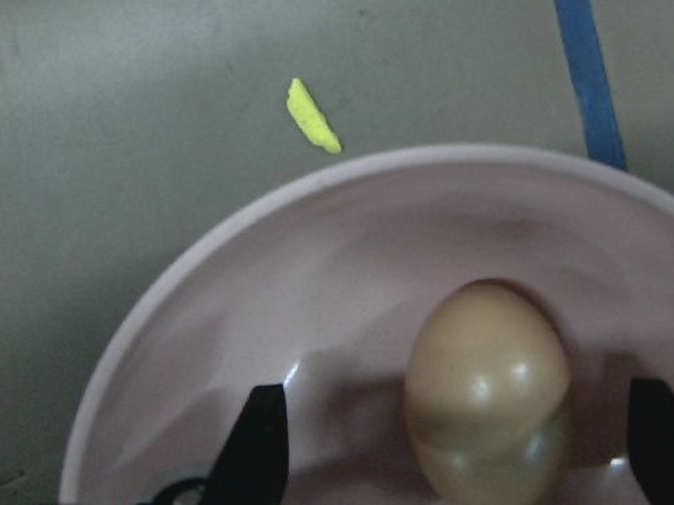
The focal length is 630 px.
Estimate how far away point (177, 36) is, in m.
0.173
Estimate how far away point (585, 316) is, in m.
0.164
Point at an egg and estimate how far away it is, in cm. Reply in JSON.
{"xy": [488, 378], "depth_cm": 15.2}
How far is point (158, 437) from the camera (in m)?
0.137
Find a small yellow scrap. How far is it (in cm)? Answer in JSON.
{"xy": [302, 107], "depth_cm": 17.3}
